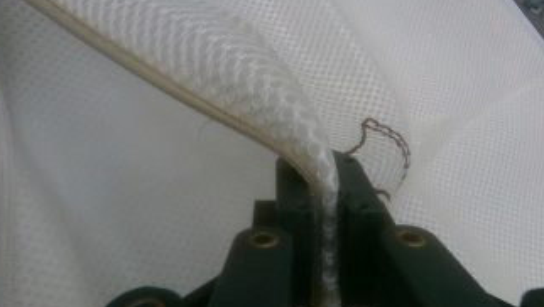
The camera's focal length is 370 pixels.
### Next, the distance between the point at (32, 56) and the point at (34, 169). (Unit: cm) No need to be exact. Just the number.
6

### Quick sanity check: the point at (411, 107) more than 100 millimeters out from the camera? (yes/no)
yes

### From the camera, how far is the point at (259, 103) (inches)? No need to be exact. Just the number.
4

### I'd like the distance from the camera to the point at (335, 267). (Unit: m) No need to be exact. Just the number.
0.08

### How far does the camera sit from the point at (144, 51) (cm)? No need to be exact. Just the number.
10

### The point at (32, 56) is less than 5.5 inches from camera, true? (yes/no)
no

